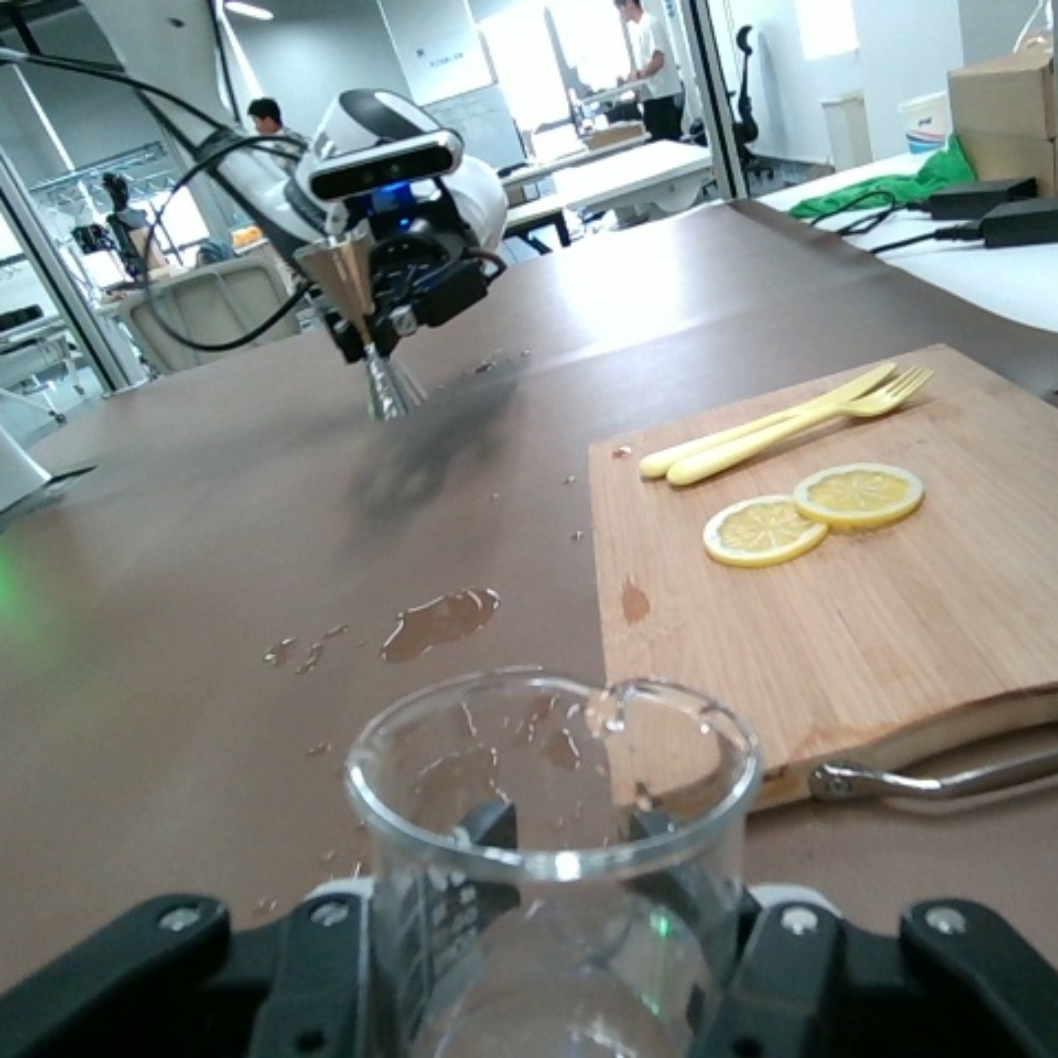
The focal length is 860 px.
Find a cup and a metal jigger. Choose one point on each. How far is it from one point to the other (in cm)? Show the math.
Cup: pixel (554, 816), depth ~ 13.7 cm
Metal jigger: pixel (338, 263), depth ~ 58.8 cm
Difference across the image ~ 30.2 cm
Depth difference = 58.8 - 13.7 = 45.1 cm
Total distance = sqrt(difference across the image**2 + depth difference**2) = sqrt(30.2**2 + 45.1**2) = 54.3 cm
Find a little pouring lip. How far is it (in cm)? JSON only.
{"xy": [682, 843], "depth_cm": 10.0}
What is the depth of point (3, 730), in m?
0.470
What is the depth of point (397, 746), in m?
0.125
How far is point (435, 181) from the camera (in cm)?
65.5
